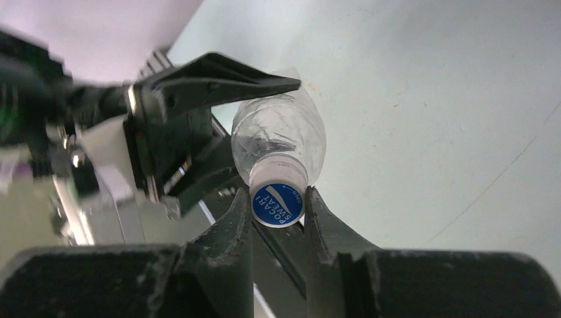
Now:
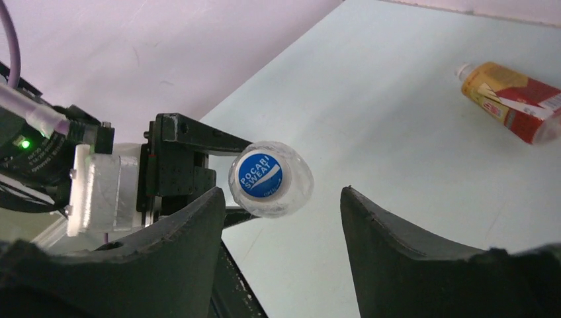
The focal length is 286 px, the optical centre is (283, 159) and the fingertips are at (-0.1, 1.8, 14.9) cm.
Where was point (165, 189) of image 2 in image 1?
[163, 164]
